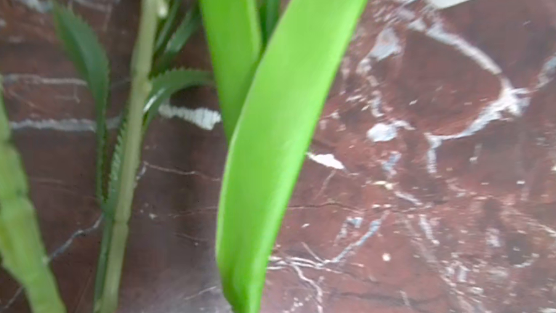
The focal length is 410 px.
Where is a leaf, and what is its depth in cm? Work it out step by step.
Position in the image: (318, 23)
Endpoints: (260, 61), (329, 87)
Size in pixels = √((329 − 260)² + (87 − 61)²) = 74 px
Real size ≈ 1.8 cm
Depth = focal length × real size ÷ size in pixels = 410 × 1.8 ÷ 74 = 10.0 cm
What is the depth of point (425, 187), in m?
0.177
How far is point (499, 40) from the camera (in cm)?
18.7
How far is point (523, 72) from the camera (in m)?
0.194
